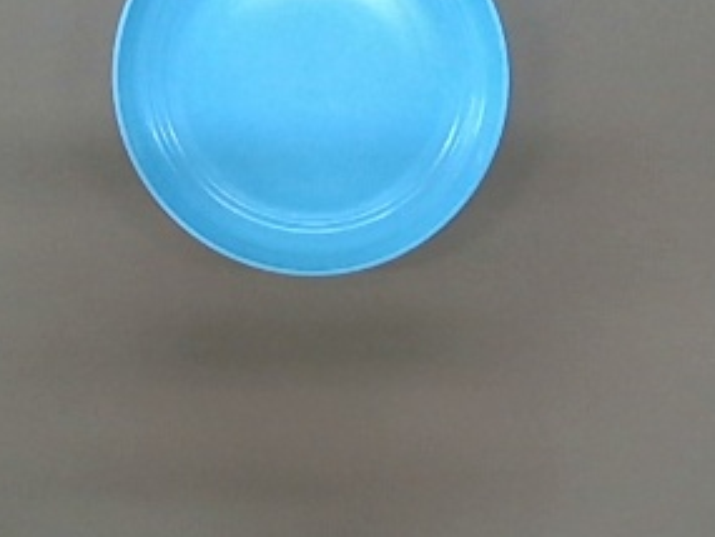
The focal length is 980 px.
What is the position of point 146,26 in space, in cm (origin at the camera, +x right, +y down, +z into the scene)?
(-10.5, -12.0, 48.1)

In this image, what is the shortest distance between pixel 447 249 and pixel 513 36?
12.0 cm

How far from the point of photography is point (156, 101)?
0.49 meters

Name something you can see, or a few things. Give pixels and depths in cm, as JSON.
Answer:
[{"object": "blue plate", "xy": [314, 79], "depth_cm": 50.2}]

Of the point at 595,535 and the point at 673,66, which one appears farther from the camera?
the point at 595,535

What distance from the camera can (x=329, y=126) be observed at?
510 mm

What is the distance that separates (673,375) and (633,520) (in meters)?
0.10

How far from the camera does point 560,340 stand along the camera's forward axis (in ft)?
1.84

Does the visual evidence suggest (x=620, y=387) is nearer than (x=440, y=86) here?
No

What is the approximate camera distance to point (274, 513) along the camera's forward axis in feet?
1.94

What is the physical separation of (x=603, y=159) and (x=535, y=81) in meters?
0.06

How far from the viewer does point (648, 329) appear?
560 millimetres

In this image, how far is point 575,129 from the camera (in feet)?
1.71

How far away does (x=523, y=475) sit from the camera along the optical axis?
0.59 metres

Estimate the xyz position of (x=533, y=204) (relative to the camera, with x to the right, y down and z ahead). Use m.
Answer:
(0.096, -0.035, 0.534)

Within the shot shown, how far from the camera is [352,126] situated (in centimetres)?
51.0

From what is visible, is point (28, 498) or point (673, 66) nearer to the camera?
point (673, 66)

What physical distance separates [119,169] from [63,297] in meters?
0.08
